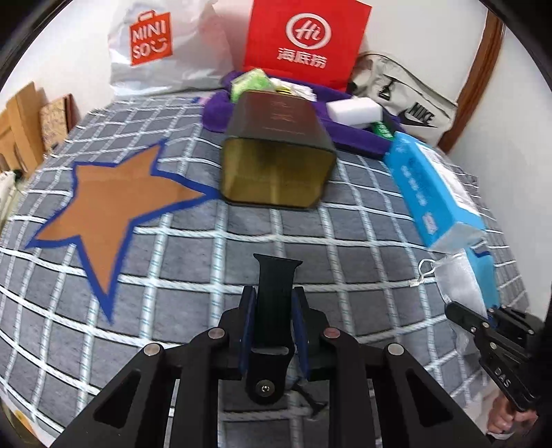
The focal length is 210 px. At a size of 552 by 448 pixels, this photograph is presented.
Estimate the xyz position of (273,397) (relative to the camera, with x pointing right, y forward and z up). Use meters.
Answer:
(0.001, 0.091, -0.086)

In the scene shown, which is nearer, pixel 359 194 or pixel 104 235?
pixel 104 235

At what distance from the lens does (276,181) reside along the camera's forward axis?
150 mm

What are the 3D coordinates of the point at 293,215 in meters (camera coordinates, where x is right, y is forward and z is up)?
(0.017, 0.171, 0.020)

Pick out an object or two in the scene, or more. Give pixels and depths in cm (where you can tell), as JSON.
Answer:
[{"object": "dark green tin", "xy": [276, 172], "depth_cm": 14.4}, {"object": "black strap", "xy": [276, 286], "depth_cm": 12.7}, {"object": "red paper bag", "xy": [304, 38]}, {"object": "white sponge", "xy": [355, 110], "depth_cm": 26.8}, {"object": "mesh bag", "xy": [459, 283]}, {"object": "purple towel", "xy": [359, 138], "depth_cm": 23.8}]

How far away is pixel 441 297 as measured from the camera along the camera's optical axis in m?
0.151

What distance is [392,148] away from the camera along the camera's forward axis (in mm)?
242

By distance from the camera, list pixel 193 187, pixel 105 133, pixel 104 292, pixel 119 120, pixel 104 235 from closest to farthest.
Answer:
pixel 104 292 → pixel 104 235 → pixel 193 187 → pixel 105 133 → pixel 119 120

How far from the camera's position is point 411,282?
0.155 meters

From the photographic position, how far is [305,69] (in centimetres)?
32.3

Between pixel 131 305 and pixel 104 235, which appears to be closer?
pixel 131 305

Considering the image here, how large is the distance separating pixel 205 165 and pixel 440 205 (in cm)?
23.4

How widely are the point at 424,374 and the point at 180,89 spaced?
1.502 ft

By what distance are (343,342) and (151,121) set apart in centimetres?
32.4

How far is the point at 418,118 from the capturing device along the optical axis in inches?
14.39

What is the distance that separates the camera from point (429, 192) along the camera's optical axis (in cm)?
17.8

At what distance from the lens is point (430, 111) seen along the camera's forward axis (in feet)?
1.146

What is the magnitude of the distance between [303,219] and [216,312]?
0.099m
